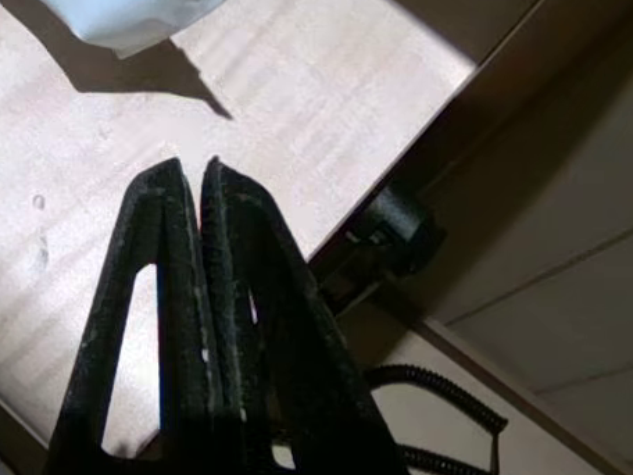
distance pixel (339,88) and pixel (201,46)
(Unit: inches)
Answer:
around 2.1 in
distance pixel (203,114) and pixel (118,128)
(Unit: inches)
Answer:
around 1.3 in
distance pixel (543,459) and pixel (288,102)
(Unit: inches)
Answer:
around 37.5 in
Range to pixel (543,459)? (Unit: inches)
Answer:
around 46.9 in
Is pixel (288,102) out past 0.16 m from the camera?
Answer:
yep
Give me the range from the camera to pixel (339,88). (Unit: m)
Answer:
around 0.347 m
